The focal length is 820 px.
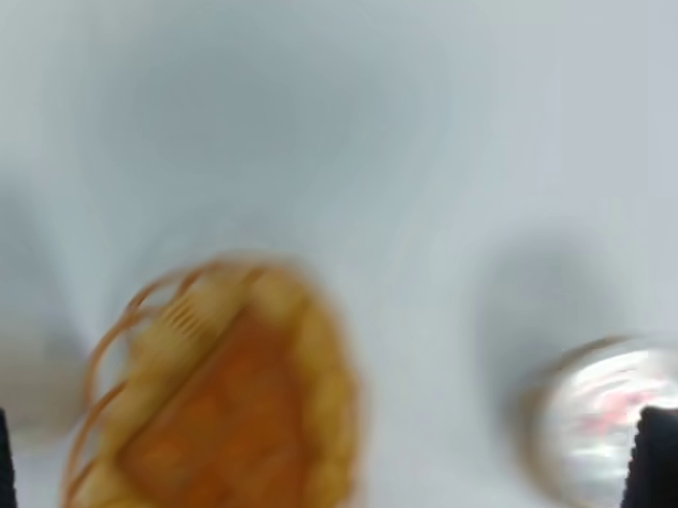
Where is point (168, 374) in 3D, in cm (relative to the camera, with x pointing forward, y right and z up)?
(33.0, -6.9, -4.9)

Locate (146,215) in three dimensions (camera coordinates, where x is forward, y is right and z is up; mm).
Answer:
(370, -87, 17)

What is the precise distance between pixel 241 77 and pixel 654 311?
0.705 feet

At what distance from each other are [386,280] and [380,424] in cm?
6.4

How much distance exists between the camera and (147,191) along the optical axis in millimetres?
373

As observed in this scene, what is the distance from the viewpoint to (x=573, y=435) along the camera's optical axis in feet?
1.024

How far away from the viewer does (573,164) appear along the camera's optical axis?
1.253ft

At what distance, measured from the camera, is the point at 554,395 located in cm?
31.4

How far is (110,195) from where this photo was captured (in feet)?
1.216

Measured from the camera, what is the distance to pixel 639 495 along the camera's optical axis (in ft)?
0.388

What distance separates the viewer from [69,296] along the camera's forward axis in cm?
36.2

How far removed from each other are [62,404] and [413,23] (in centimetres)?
23.9

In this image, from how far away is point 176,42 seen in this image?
39.1 cm

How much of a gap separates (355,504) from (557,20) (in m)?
0.242

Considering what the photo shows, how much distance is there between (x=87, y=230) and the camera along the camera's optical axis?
0.367 meters

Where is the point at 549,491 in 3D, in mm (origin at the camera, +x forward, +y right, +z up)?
(349, 87, -99)

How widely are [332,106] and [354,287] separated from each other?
88 mm

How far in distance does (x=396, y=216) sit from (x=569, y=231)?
77 millimetres
